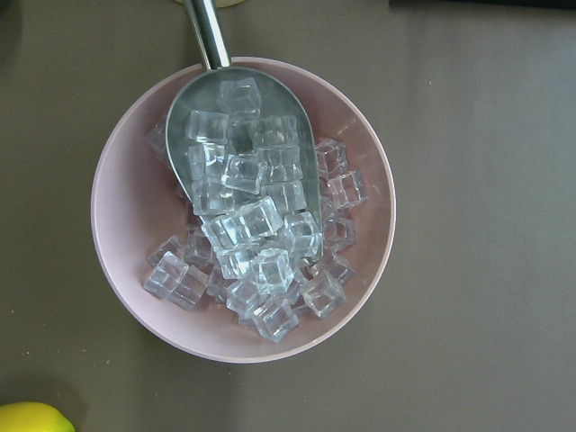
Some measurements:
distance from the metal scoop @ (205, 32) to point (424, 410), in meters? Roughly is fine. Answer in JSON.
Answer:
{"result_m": 0.34}
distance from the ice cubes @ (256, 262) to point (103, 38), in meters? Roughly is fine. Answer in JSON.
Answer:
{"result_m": 0.26}
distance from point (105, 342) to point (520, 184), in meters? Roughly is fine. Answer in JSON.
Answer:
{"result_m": 0.39}
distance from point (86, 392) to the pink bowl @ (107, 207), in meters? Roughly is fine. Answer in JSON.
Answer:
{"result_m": 0.19}
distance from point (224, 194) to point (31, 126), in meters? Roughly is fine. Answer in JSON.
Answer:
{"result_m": 0.22}
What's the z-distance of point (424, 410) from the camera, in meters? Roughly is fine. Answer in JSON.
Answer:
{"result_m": 0.36}
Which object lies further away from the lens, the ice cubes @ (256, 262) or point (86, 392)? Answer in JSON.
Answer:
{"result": "point (86, 392)"}
